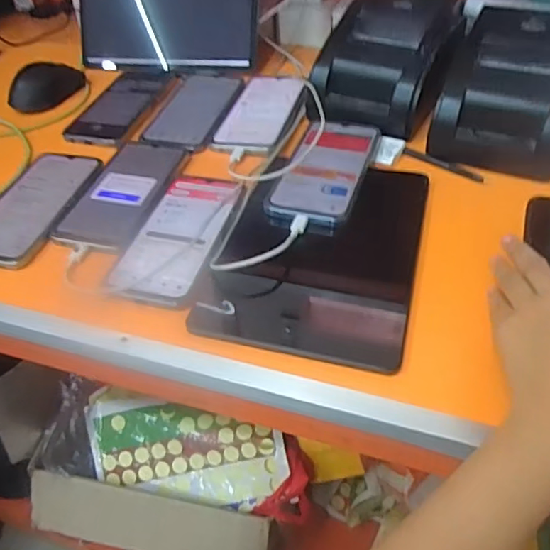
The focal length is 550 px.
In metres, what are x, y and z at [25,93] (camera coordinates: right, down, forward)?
(-0.318, -0.231, 0.685)

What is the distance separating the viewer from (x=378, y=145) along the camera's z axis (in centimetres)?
59.2

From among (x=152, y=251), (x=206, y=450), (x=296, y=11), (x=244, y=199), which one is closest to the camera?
(x=152, y=251)

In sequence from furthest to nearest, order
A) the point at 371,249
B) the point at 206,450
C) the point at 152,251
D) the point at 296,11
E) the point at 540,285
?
the point at 206,450
the point at 296,11
the point at 371,249
the point at 152,251
the point at 540,285

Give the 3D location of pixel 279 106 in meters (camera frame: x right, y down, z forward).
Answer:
(0.005, -0.204, 0.669)

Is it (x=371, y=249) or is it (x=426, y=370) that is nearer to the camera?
(x=426, y=370)

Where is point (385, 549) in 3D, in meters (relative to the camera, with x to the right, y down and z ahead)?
(0.060, 0.150, 0.297)

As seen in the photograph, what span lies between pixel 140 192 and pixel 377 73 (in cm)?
28.4

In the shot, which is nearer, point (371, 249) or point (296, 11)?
point (371, 249)

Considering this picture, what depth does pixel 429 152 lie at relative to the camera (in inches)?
23.04

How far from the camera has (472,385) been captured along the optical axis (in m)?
0.39

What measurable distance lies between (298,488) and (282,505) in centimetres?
4.8

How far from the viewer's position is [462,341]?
0.42 m

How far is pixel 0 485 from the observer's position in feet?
3.34

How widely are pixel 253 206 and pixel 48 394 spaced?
1.842ft

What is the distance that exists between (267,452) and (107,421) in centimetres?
26.9

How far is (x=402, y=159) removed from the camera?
0.59 metres

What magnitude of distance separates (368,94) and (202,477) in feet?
2.00

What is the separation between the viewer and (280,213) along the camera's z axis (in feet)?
1.66

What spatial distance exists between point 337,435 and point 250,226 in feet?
0.71

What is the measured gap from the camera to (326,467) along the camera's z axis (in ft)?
2.83

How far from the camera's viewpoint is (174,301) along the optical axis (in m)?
0.44
